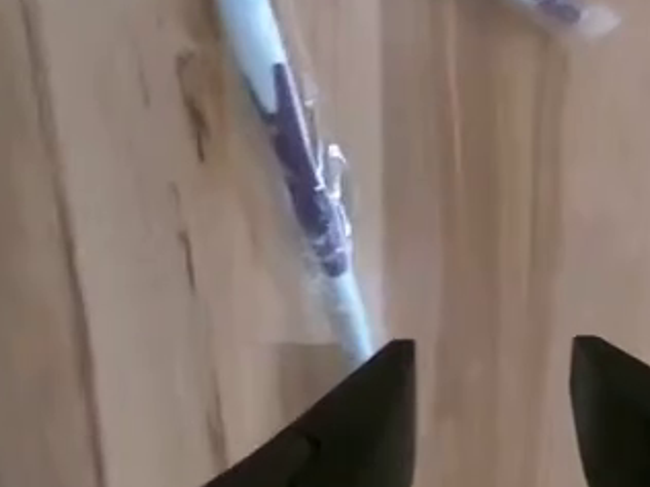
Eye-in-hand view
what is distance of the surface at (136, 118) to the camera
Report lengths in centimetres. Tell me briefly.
I'd say 19.5 centimetres.
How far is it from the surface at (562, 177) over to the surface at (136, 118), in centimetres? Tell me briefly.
I get 12.1 centimetres.
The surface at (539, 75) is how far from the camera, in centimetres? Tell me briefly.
Its depth is about 18.1 centimetres.
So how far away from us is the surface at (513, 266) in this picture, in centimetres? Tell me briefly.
Approximately 19.3 centimetres.
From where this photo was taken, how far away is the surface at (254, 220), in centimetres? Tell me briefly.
The camera is 19.7 centimetres from the surface at (254, 220).
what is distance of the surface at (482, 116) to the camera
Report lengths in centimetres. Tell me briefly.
Close to 18.5 centimetres.
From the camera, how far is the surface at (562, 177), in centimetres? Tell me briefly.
Estimated at 18.6 centimetres.
